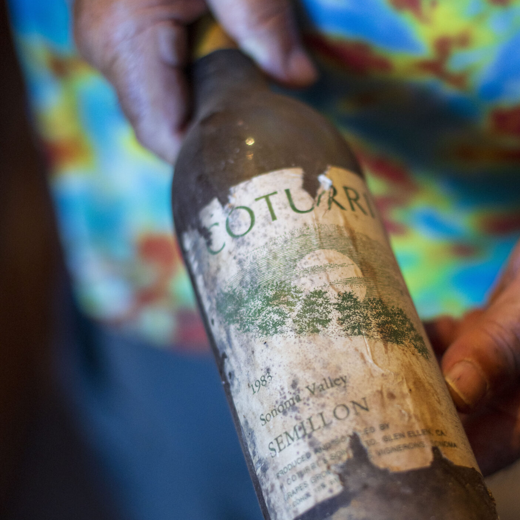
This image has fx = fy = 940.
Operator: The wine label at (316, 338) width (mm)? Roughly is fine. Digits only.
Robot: 74
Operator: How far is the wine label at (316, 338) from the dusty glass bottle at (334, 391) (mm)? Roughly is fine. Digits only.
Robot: 21
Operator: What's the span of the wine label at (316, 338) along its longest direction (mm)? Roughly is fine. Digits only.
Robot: 116
